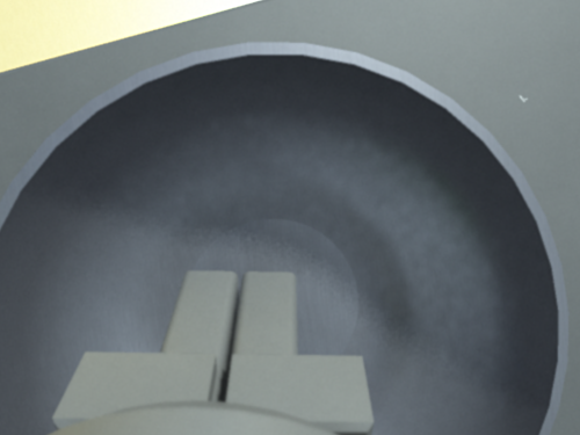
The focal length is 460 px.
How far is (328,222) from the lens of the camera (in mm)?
172

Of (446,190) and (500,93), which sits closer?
(446,190)

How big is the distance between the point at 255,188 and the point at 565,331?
0.349 ft

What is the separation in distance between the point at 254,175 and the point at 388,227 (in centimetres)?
5.2

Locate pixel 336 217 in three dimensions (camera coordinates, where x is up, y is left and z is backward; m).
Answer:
(0.000, -0.017, -0.172)

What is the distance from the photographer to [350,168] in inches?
6.35

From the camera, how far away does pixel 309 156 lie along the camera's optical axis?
6.32 inches

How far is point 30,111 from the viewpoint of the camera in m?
0.164

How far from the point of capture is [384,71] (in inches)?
4.79

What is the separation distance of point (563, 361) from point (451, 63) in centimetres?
11.1

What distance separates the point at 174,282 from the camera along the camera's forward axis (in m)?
0.168

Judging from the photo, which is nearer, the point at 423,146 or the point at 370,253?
the point at 423,146

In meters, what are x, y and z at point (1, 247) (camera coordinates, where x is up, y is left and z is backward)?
(-0.008, 0.074, -0.119)

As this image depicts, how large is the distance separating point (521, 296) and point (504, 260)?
0.039ft

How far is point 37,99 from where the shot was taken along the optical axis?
16.4 centimetres

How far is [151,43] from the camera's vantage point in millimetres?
166

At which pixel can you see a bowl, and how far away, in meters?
[303,197], 0.170 meters

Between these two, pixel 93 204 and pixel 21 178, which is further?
pixel 93 204
